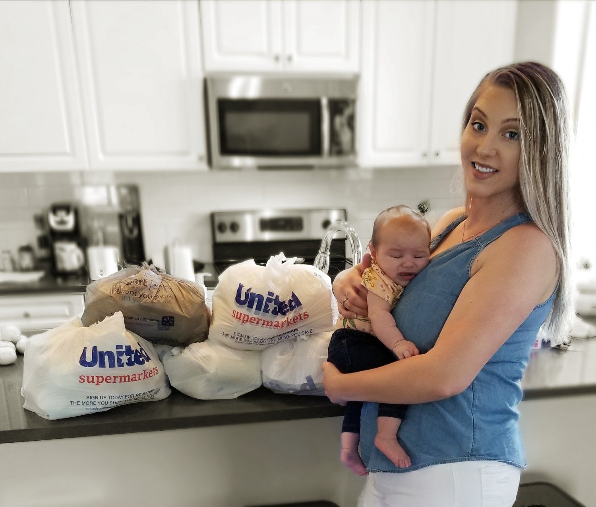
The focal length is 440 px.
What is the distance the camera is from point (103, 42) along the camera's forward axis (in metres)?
2.37

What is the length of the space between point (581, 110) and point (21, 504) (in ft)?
9.44

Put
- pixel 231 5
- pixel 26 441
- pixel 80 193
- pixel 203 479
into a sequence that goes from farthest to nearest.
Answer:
pixel 80 193 → pixel 231 5 → pixel 203 479 → pixel 26 441

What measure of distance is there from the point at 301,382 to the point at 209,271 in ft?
5.98

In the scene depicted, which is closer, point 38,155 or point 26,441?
point 26,441

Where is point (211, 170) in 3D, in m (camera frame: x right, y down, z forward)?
(-0.56, -0.53, 2.81)

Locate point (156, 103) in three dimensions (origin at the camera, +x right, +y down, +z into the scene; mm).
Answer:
(-793, -841, 2465)

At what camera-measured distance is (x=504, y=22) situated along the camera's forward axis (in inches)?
104

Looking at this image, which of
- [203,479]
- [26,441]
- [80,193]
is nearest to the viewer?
[26,441]

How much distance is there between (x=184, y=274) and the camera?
7.32ft

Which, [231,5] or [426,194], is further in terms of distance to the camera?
[426,194]

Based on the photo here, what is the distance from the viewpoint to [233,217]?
114 inches

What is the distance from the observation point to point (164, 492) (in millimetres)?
1149

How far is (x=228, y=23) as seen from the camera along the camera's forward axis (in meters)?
2.40

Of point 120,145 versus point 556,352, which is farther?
point 120,145

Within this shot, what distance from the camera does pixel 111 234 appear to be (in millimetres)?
2908

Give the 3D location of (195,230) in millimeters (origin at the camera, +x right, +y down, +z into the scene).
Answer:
(-693, -153, 2959)

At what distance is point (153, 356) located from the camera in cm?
101

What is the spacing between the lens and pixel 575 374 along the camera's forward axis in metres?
1.14

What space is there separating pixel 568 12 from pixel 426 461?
8.22 feet

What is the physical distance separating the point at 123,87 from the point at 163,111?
0.24m

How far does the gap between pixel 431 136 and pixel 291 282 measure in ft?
6.74

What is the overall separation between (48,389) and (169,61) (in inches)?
79.9
